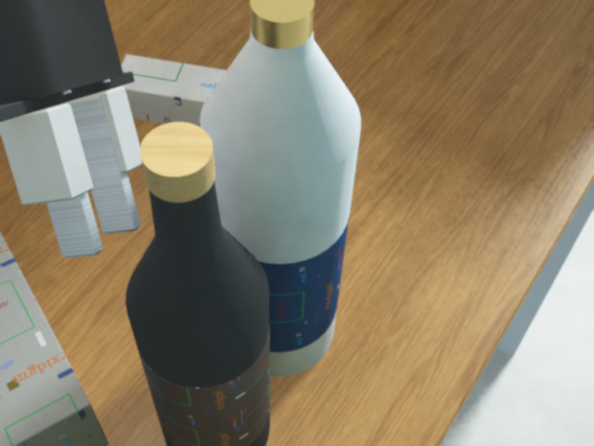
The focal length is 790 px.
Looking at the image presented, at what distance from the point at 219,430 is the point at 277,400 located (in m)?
0.11

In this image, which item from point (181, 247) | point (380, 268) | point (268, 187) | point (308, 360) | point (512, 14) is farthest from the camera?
point (512, 14)

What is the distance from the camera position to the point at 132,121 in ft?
1.38

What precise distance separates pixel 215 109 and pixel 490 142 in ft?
1.30

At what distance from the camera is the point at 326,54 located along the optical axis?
0.81 metres

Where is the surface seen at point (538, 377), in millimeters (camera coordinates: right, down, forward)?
(450, 287, 1466)

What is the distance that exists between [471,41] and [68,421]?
557 millimetres

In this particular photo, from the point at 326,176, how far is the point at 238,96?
6.2 centimetres

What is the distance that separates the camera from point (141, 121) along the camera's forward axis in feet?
2.44

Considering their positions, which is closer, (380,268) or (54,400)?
(54,400)

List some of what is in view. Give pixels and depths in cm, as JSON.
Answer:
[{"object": "bottle", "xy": [287, 173], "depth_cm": 40.4}]

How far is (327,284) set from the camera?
51.3 cm

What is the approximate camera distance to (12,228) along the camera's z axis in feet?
2.19

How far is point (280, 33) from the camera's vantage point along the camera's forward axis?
36.5cm

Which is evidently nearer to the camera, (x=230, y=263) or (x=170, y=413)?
(x=230, y=263)

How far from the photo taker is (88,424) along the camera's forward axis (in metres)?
0.52

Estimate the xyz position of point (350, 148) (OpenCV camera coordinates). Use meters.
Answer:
(0.028, -0.040, 0.418)

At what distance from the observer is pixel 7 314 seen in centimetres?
53.8
